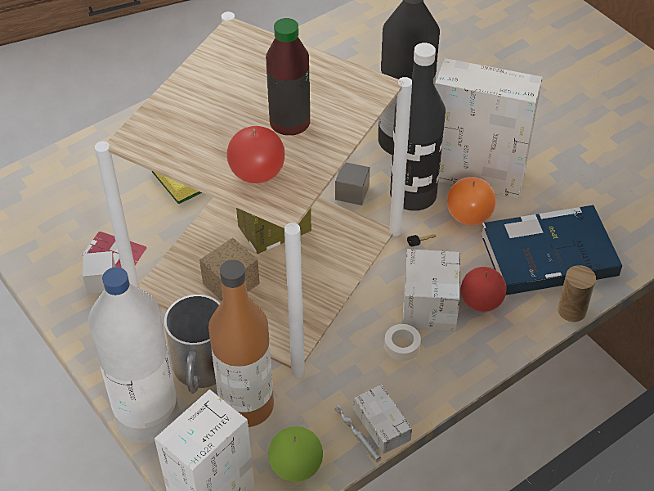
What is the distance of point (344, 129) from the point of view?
1.512 m

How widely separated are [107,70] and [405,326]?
1.916 meters

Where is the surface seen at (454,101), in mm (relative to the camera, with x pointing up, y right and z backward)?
(218, 192, -1737)

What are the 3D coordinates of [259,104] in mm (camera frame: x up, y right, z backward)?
(189, -90, -1543)

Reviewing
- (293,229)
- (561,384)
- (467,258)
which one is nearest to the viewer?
(293,229)

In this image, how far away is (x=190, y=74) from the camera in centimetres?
158.2

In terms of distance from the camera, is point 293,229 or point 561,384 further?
point 561,384

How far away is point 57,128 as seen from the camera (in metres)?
3.171

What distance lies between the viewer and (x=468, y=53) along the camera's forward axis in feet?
6.828

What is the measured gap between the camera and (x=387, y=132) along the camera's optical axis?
1.888 metres

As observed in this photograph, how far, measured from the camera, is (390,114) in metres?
1.854

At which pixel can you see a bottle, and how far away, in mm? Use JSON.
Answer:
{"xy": [288, 80], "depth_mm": 1432}

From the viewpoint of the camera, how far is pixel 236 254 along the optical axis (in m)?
1.699

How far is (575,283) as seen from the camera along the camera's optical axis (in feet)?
5.389

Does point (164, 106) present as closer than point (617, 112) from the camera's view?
Yes

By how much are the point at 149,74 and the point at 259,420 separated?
1.923 meters

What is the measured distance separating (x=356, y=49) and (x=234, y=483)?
921 millimetres

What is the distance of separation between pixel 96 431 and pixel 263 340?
1.217 m
